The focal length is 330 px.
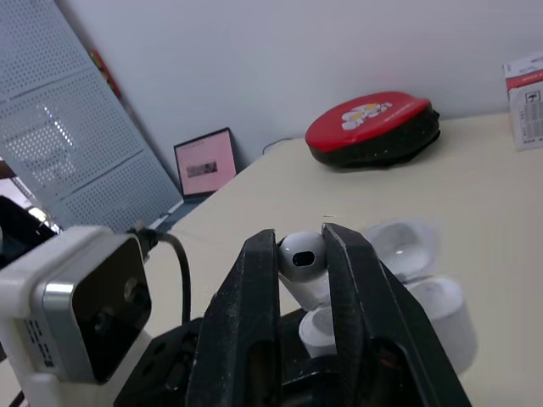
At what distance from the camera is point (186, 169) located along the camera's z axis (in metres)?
1.233

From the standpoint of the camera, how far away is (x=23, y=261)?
0.386 feet

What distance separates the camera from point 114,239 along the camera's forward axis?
14.0 centimetres

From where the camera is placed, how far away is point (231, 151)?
3.379 ft

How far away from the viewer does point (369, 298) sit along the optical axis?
2.57 inches

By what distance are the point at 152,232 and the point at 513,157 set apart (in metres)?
0.463

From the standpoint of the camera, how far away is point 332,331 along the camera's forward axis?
4.12 inches

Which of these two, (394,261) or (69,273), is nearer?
(69,273)

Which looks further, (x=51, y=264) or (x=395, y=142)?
(x=395, y=142)

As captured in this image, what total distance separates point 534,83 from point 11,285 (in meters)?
0.515

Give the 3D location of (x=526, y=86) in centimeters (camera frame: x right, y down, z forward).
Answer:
(30.6, -14.2, 39.1)

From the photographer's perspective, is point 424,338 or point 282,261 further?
point 282,261

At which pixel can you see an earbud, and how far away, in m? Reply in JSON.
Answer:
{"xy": [301, 257], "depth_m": 0.098}

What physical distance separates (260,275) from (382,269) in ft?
0.088

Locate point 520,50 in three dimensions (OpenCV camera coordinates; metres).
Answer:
(0.359, -0.222, 0.470)

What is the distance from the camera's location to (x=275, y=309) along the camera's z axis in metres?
0.064

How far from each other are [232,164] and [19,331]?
939 mm

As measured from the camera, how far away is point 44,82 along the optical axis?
3.842ft
